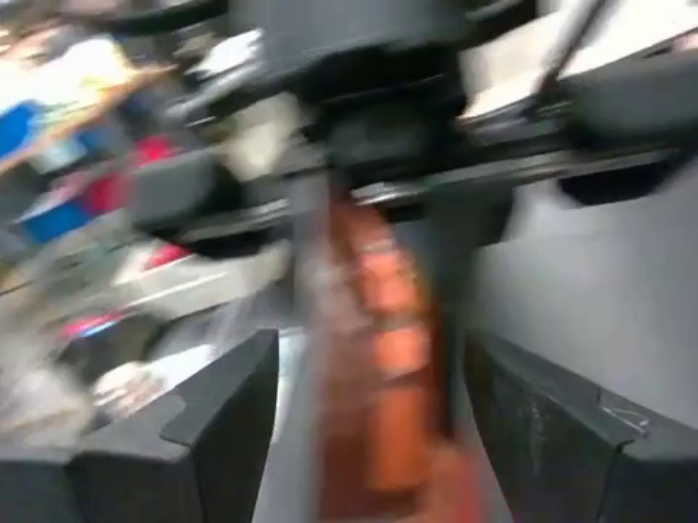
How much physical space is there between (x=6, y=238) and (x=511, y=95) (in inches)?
150.88

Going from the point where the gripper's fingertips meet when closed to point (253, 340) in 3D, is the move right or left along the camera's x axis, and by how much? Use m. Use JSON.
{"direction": "left", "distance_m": 0.025}

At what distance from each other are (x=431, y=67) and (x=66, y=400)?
2771 millimetres

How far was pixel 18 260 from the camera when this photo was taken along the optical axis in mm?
3618

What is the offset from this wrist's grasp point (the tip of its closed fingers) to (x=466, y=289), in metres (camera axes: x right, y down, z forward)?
(0.030, -0.011, 0.034)

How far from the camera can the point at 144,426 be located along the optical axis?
0.200 feet

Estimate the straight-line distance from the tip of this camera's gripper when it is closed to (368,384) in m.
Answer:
0.009

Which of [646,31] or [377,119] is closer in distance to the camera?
[377,119]

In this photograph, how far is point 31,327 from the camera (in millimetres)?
3322

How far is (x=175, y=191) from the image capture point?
152 mm

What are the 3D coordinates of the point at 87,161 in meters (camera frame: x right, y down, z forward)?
(-1.893, -0.722, 3.328)

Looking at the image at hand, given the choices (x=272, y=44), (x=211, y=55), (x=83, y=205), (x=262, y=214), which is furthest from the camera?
(x=83, y=205)

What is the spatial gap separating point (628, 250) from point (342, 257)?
32.2 cm

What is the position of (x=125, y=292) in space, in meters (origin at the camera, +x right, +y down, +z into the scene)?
(-0.281, 0.039, 0.581)

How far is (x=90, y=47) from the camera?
284.0cm

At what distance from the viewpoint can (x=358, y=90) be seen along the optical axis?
14.1 centimetres

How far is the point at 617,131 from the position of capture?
0.126 meters

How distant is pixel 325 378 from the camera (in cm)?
10.5

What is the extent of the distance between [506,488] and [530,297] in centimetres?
30.8

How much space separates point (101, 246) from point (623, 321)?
163.69 inches

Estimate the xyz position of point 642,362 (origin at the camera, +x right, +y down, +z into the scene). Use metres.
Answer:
(0.180, 0.062, 0.295)

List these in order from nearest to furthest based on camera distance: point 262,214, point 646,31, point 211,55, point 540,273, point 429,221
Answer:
point 429,221, point 262,214, point 540,273, point 646,31, point 211,55

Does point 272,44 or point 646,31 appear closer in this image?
point 272,44

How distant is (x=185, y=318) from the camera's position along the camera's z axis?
599 millimetres

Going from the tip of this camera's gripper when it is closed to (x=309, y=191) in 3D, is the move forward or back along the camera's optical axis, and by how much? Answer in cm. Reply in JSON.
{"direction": "forward", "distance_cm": 3.9}

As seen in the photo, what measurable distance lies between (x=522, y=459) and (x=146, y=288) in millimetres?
566

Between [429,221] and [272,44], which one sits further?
[429,221]
